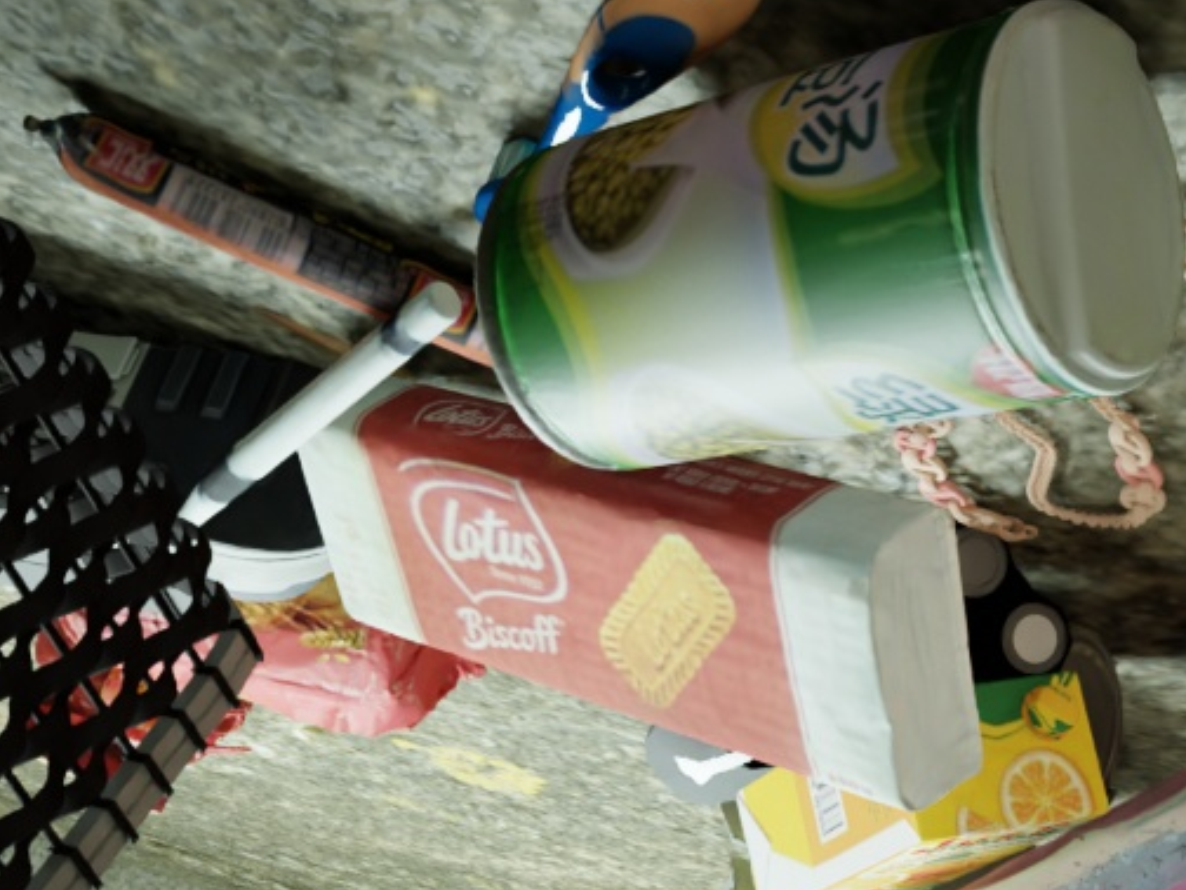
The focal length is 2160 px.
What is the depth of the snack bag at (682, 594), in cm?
57.5
